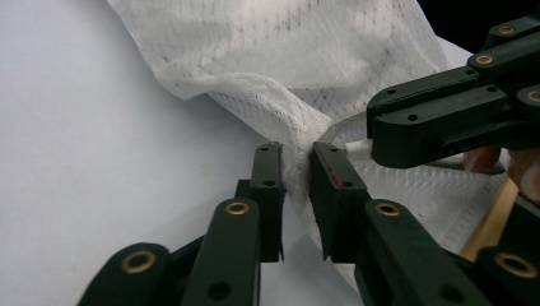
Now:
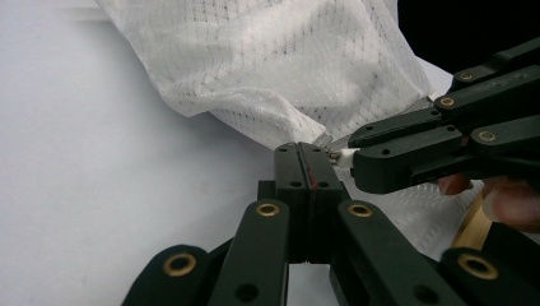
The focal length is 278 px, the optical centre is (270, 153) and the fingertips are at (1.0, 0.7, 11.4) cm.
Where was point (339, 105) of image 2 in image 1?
[346, 84]
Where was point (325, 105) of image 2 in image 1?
[331, 85]
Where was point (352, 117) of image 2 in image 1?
[359, 97]
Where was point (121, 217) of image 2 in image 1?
[114, 201]
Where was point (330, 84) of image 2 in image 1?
[337, 62]
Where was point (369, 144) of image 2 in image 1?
[392, 110]
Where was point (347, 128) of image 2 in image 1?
[353, 108]
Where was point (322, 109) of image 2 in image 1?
[328, 89]
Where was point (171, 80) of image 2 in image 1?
[165, 60]
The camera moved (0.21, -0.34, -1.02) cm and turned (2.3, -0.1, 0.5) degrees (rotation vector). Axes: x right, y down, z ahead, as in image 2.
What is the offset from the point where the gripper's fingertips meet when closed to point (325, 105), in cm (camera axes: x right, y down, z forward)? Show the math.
Same point in image 1: (331, 85)
Lens distortion: small, but the shift is too small to rely on once the turn is undone
Depth by eye ≈ 17.0 cm
Right of the camera = (x − centre x) × depth / focal length = (325 − 270) × 17.0 / 278 = 3.4 cm
Down from the camera = (y − centre y) × depth / focal length = (105 − 153) × 17.0 / 278 = -2.9 cm
From the fingertips = (right, down, depth) − fingertips = (3.4, -2.9, 17.0) − (1.0, 0.7, 11.4) = (2.4, -3.6, 5.6) cm
Is that point where the fingertips would close? no
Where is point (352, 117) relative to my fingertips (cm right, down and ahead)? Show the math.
Same point in image 1: (359, 97)
Lens distortion: small
Without the rotation = (359, 97) rotated by (-2.3, 0.1, -0.5) degrees = (358, 108)
Shift in y = 108 − 117 = -9 px, too small to triangulate
Depth by eye ≈ 17.8 cm
Right of the camera = (x − centre x) × depth / focal length = (352 − 270) × 17.8 / 278 = 5.3 cm
Down from the camera = (y − centre y) × depth / focal length = (117 − 153) × 17.8 / 278 = -2.3 cm
From the fingertips = (right, down, depth) − fingertips = (5.3, -2.3, 17.8) − (1.0, 0.7, 11.4) = (4.3, -3.0, 6.4) cm
Is that point where the fingertips would close? no
